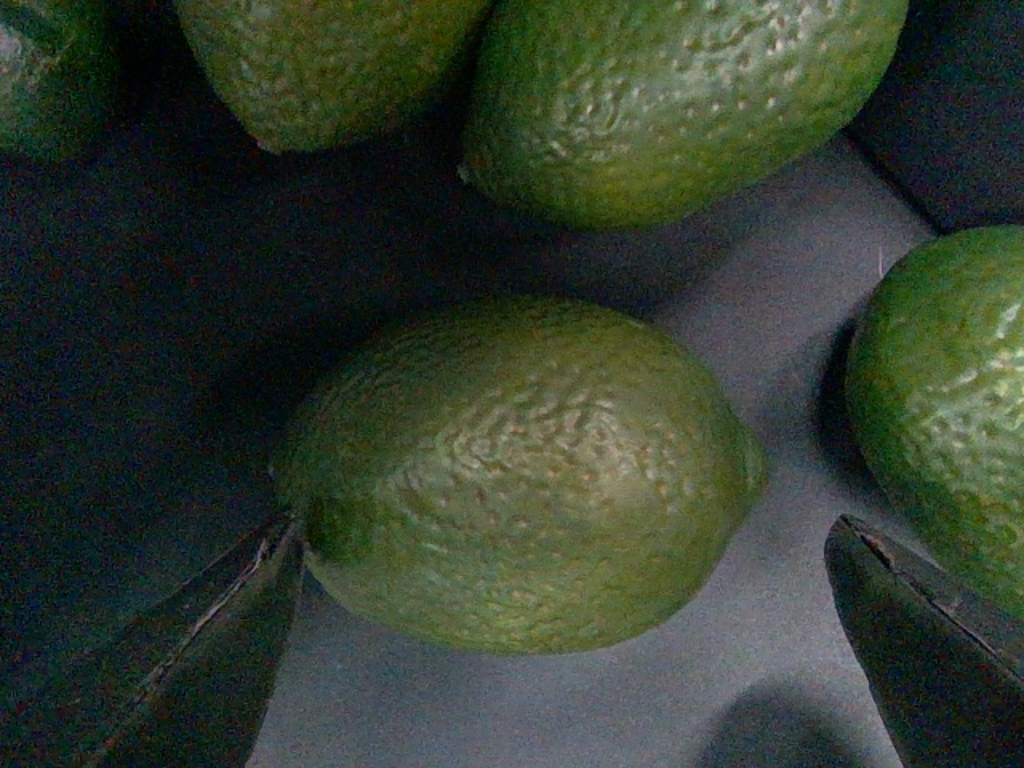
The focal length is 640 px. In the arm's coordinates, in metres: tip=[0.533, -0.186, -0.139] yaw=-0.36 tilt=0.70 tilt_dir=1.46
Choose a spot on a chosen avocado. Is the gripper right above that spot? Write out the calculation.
Chosen avocado: at (520, 471)
Going straight down, the gripper lands at: (562, 534)
Offset right in the picture: about -0.005 m
Offset up in the picture: about 0.009 m
Picture right, in the arm's axes = (cos(yaw), sin(yaw)) = (cos(-0.36), sin(-0.36)) = (0.936, -0.352)
Picture up, in the arm's axes = (-sin(yaw), cos(yaw)) = (0.352, 0.936)
Move = offset right * picture right + offset up * picture up = -0.005 * (0.936, -0.352) + 0.009 * (0.352, 0.936) = (-0.002, 0.010) m
New position = tip + move = (0.533, -0.186) + (-0.002, 0.010) = (0.531, -0.176) m
Distance to move = sqrt((-0.002)^2 + 0.010^2) = 0.010 m
Lined up (within 0.02 m)? 0.010 < 0.02, so yes
